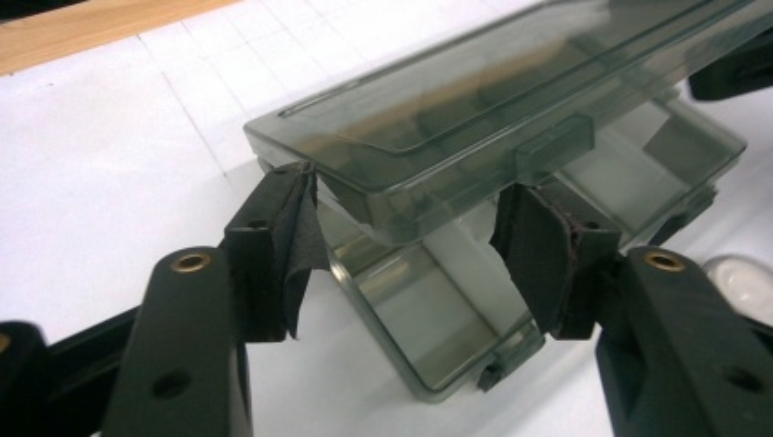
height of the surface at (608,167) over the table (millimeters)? 27 millimetres
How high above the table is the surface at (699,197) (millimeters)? 36 millimetres
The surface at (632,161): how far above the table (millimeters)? 38 millimetres
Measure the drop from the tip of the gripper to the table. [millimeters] 90 millimetres
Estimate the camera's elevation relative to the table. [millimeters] 179 millimetres
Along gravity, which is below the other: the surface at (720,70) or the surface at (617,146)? The surface at (617,146)
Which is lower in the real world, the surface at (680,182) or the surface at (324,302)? The surface at (324,302)
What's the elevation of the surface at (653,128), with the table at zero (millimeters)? 26 millimetres
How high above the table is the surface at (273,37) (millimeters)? 0 millimetres
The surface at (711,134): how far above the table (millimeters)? 39 millimetres
